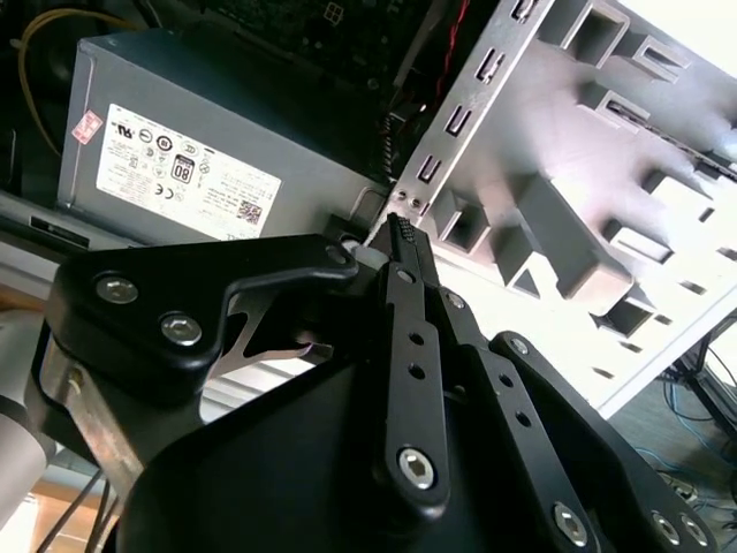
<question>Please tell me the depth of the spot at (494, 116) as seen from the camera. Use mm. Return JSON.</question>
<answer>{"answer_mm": 333}</answer>
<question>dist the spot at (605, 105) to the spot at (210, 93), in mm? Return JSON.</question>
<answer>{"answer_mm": 253}</answer>
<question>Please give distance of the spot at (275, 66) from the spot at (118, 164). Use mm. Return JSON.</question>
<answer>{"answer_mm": 142}</answer>
